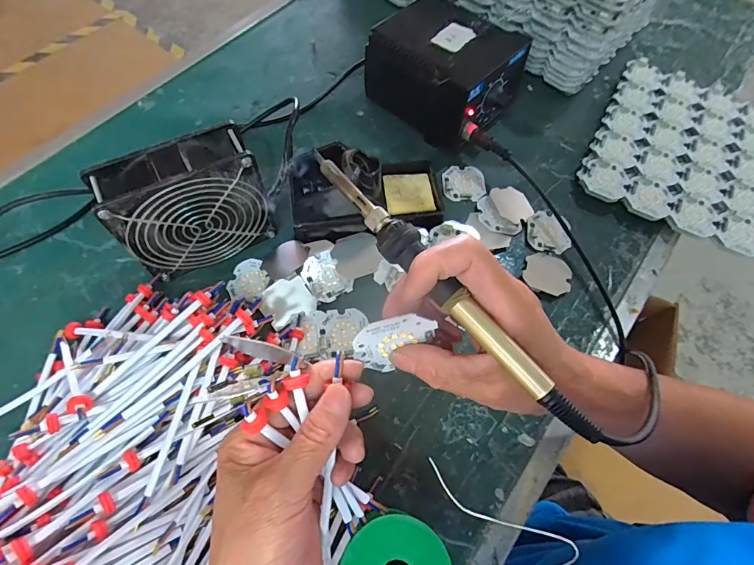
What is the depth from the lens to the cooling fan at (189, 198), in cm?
35.5
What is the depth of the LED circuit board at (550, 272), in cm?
41.5
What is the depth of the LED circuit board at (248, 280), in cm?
39.2
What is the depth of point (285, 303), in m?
0.379
